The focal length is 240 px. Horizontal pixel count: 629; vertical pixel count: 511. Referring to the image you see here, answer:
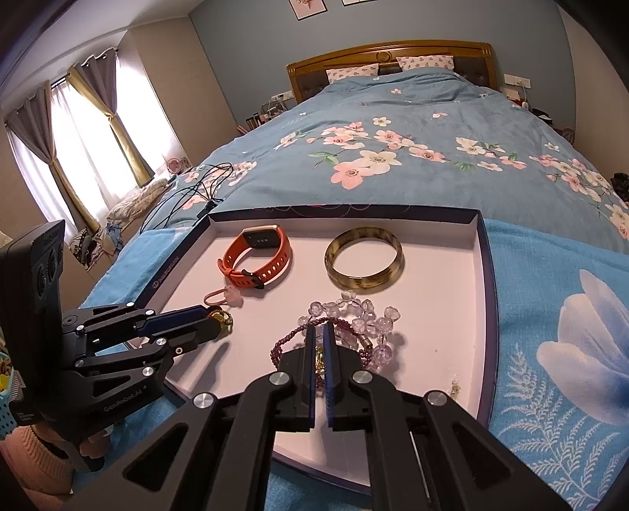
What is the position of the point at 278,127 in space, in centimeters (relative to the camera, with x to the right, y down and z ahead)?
(-18.5, -71.7, 103.7)

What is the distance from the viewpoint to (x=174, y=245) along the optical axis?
30.7 centimetres

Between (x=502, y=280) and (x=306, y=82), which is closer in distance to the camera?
(x=502, y=280)

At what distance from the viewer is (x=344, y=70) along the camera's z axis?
1.42 meters

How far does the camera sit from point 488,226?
0.542ft

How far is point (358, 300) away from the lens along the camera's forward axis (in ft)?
0.52

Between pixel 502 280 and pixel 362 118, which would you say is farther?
pixel 362 118

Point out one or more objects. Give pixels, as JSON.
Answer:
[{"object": "purple bracelet", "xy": [293, 339]}]

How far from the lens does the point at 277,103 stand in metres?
2.01

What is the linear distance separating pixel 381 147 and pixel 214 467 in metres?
0.58

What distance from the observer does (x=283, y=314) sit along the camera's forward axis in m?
0.18

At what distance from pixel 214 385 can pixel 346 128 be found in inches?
27.35

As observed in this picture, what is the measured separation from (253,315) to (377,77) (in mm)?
1898

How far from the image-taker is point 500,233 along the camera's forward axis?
0.16 meters

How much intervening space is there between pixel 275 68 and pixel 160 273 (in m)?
2.52

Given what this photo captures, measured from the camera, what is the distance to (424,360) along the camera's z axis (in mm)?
124

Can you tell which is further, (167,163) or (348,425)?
(167,163)

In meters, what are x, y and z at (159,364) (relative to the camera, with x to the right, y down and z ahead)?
(-0.092, 0.054, 0.113)
